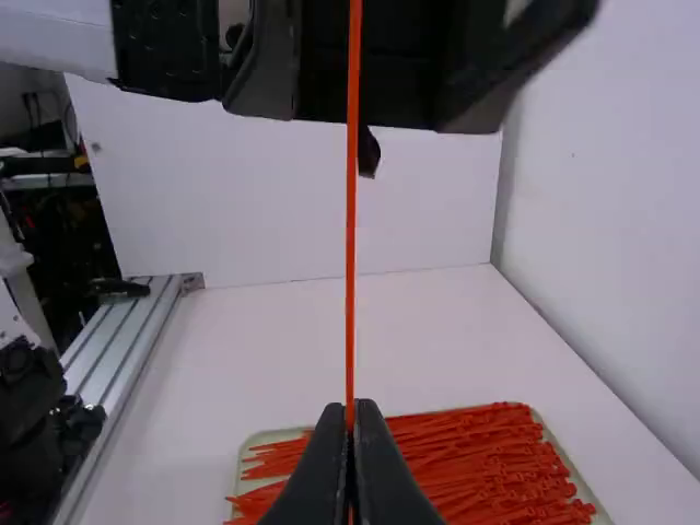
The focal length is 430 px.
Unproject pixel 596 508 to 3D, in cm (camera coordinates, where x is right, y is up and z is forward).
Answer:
(24.9, -24.4, 43.1)

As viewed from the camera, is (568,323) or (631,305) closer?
(631,305)

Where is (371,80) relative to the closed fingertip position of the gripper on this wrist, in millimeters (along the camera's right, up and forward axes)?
(5, 92, 35)

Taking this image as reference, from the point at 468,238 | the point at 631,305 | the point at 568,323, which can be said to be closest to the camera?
the point at 631,305

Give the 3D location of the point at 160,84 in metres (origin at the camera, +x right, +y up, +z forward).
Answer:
(-0.091, 0.087, 0.202)

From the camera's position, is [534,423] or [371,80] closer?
[371,80]

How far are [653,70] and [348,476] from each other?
25.00 inches

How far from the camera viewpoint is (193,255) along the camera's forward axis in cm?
84.1

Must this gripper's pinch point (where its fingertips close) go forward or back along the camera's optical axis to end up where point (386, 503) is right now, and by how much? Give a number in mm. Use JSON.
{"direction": "back", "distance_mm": 39}

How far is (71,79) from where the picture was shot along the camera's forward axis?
26.96 inches

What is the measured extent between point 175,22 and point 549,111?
2.303 feet

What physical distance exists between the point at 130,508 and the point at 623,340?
64.4 centimetres

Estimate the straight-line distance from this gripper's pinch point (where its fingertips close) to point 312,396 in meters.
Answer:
0.517

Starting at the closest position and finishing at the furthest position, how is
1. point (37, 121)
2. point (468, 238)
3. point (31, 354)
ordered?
point (31, 354), point (468, 238), point (37, 121)

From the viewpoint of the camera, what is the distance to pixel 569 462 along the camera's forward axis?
0.475 m

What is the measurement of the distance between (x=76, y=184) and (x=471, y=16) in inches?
68.63

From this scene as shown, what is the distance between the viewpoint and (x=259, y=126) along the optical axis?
0.755 metres

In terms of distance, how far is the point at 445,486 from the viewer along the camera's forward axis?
44.9 centimetres

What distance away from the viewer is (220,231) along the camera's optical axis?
828 millimetres

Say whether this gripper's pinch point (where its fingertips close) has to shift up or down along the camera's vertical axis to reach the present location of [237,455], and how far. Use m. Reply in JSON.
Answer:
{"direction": "down", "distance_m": 0.187}

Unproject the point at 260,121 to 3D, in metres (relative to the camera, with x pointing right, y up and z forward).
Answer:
(-0.159, 0.256, 0.752)

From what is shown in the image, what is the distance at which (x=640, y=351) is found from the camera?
22.02 inches

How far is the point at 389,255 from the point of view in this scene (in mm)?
895

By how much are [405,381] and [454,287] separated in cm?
29.9

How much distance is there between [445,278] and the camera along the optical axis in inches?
34.91

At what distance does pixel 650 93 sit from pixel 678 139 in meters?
0.076

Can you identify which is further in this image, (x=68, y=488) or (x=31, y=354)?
(x=68, y=488)
